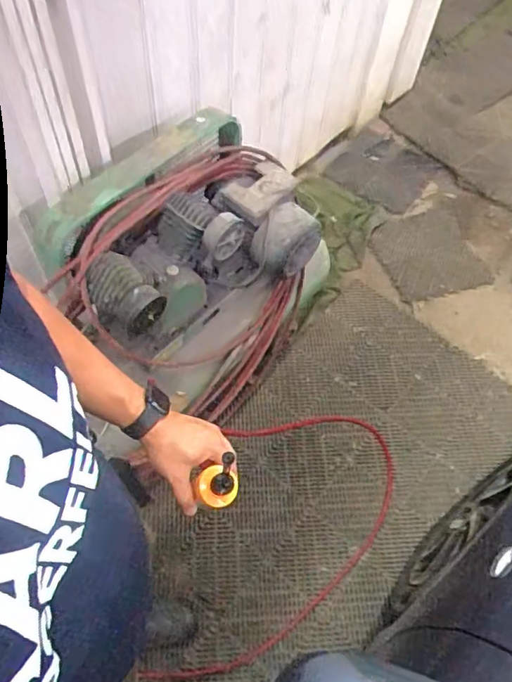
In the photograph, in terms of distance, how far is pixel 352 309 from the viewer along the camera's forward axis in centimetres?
200.3

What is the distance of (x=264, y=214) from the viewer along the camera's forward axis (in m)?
1.289

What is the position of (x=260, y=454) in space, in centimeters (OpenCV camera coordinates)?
(1.5, 36.6, 170.5)

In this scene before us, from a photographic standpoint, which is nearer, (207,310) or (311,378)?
(207,310)

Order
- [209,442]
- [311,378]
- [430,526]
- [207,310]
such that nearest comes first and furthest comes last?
[209,442]
[207,310]
[430,526]
[311,378]

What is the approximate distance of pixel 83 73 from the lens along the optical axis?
3.622 ft

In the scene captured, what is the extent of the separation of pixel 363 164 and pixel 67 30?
63.95 inches

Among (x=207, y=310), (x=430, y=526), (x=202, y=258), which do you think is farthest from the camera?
(x=430, y=526)

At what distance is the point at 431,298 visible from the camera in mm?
2039

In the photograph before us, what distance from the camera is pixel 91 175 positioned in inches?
48.34

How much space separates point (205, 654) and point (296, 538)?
0.390m

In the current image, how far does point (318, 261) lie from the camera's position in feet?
5.743

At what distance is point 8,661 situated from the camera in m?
0.294

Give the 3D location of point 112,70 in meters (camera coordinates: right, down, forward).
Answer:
(-0.344, -0.650, 1.274)

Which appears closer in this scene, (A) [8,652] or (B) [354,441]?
(A) [8,652]

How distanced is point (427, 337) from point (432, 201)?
730 millimetres

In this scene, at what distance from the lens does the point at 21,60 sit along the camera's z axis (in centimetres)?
94.6

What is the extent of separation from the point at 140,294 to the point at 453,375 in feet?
4.105

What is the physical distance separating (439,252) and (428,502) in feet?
3.380

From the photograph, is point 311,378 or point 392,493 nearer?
point 392,493

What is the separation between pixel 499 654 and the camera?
2.237 feet

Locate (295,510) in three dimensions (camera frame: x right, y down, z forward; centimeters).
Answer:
(12.2, 51.8, 162.2)

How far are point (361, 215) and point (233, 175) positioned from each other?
96.3 centimetres
